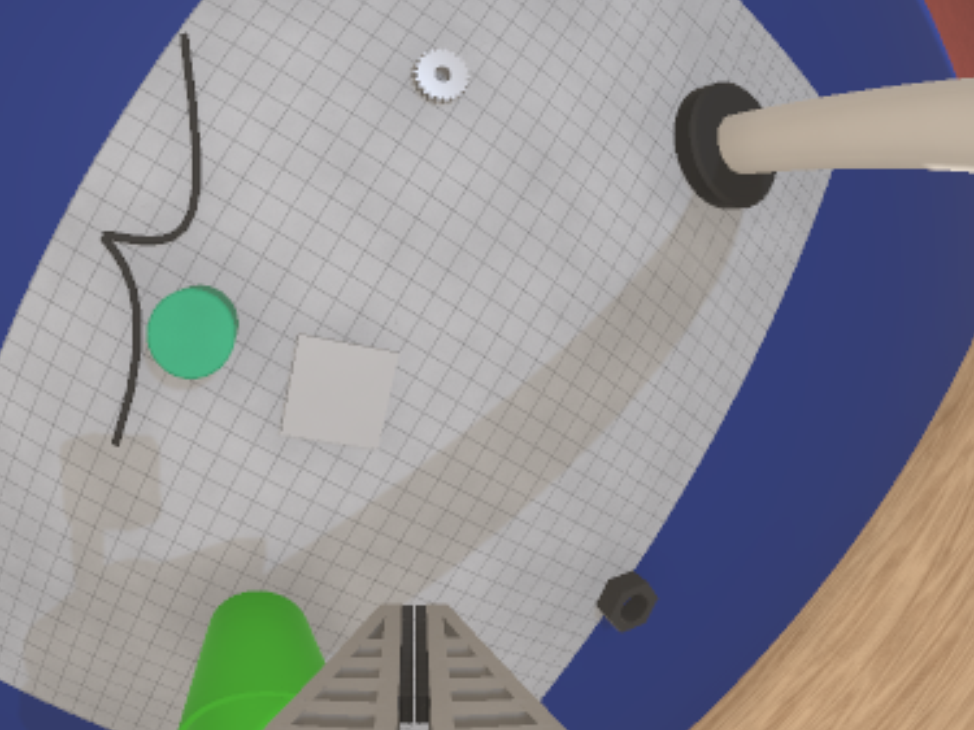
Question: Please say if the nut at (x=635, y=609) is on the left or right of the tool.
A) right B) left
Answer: A

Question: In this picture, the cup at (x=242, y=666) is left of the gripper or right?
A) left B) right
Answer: A

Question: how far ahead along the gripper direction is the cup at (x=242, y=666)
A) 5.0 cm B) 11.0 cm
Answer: B

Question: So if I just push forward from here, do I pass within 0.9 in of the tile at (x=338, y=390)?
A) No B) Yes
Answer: A

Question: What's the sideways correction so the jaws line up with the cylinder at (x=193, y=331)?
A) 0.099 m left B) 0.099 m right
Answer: A

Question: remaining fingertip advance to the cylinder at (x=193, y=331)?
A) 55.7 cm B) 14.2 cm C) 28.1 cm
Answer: B

